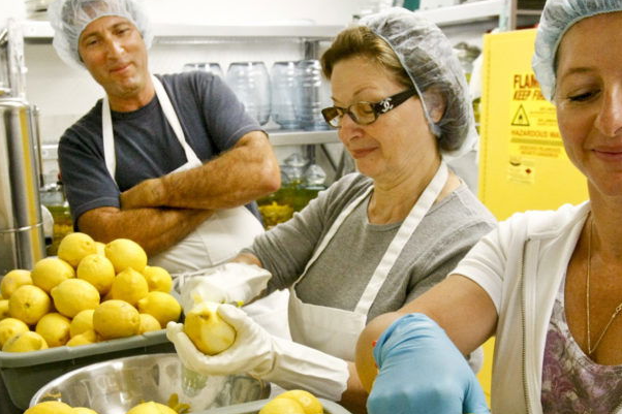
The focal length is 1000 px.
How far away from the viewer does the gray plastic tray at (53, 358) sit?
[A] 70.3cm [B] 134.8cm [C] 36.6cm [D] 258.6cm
[B]
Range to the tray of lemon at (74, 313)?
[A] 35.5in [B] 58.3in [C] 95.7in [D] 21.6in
[B]
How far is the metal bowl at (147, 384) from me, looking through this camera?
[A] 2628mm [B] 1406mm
[B]
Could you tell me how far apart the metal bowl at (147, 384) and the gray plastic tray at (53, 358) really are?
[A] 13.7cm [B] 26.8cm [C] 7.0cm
[A]
